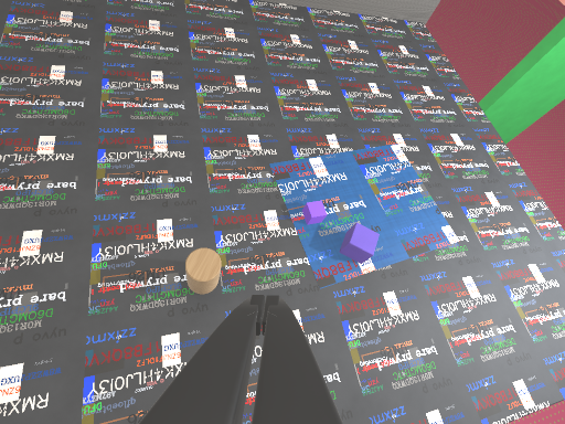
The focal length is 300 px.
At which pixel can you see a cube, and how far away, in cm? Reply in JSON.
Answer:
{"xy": [313, 212], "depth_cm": 48.4}

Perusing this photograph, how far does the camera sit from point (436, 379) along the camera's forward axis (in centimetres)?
43.2

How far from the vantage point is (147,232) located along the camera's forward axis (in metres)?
0.435

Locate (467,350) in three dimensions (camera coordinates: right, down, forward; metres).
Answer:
(0.284, 0.213, 0.464)

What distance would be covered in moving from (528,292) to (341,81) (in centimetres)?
57.2

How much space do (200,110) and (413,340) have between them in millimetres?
531

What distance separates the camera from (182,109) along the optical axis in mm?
559

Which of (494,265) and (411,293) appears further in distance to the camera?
(494,265)

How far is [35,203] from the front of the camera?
41.7 cm

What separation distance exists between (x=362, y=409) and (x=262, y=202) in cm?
32.4

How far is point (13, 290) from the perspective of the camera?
0.363 metres

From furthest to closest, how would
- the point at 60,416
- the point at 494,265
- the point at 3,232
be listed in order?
the point at 494,265, the point at 3,232, the point at 60,416

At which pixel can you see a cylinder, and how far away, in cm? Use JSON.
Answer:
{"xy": [203, 269], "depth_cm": 36.3}

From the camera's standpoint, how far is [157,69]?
23.33 inches

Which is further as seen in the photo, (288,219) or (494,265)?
(494,265)

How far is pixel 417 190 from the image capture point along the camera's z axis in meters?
0.601

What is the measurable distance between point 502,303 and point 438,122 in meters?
0.427

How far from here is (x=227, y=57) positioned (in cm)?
65.8

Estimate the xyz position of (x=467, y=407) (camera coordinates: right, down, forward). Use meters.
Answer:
(0.259, 0.275, 0.423)
